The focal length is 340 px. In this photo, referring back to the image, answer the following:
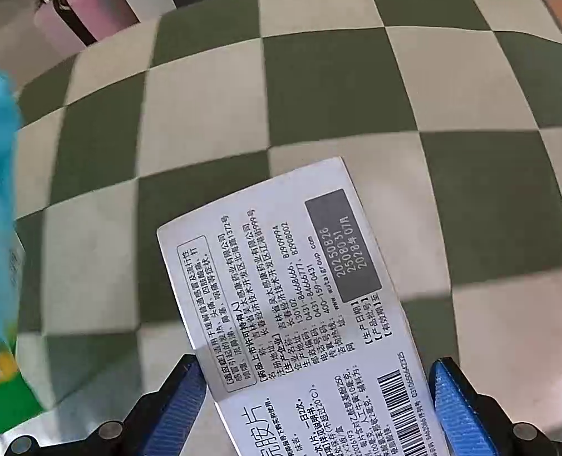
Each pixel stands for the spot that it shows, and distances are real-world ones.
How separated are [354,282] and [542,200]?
101 mm

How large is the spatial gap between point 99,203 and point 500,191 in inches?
7.78

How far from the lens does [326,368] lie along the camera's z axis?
105 mm

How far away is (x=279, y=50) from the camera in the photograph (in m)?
0.168

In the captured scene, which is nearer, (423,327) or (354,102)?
(423,327)

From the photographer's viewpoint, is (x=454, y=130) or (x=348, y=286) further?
(x=454, y=130)

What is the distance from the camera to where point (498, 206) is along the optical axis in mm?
128

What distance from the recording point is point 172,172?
161 mm

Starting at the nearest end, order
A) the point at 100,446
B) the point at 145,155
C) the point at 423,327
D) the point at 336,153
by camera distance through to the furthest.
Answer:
1. the point at 100,446
2. the point at 423,327
3. the point at 336,153
4. the point at 145,155

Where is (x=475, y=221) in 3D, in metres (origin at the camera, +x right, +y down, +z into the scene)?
(0.081, -0.005, 0.128)

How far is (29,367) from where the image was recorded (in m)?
0.155

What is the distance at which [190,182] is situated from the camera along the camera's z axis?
157 mm

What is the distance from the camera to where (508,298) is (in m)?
0.117

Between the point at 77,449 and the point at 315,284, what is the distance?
88 millimetres

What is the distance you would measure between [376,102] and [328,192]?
62 millimetres

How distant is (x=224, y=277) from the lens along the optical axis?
11.7 cm

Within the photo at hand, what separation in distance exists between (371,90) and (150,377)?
168mm

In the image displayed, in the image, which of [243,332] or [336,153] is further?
[336,153]

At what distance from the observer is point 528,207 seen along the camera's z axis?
0.125 meters

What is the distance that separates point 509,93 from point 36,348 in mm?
297

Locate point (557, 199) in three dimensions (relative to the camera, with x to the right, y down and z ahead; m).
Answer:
(0.128, -0.018, 0.123)

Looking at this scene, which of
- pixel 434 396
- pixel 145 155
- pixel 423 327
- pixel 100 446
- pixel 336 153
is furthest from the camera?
pixel 145 155

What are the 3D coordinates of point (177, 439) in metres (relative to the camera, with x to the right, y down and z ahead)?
(-0.031, 0.059, 0.081)
